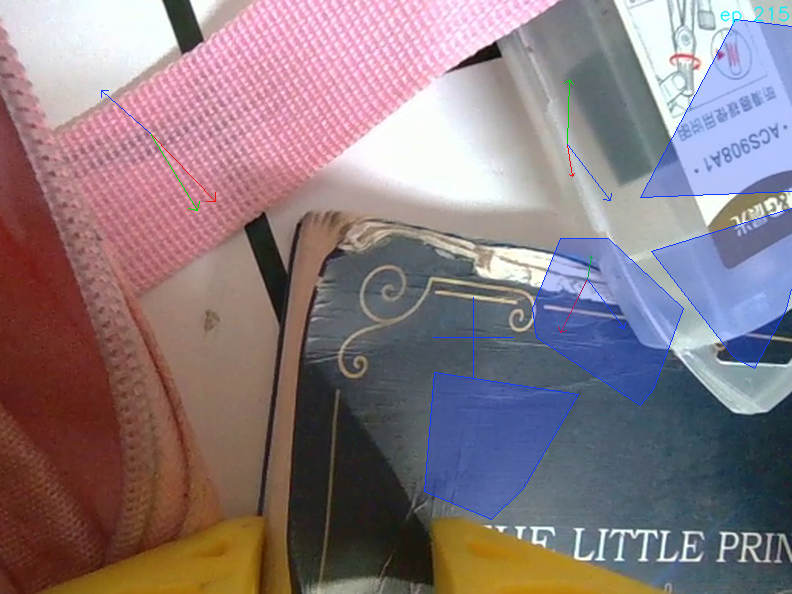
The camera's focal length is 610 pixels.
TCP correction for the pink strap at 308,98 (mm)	5 to the left, 64 up
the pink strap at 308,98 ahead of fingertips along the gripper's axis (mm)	24
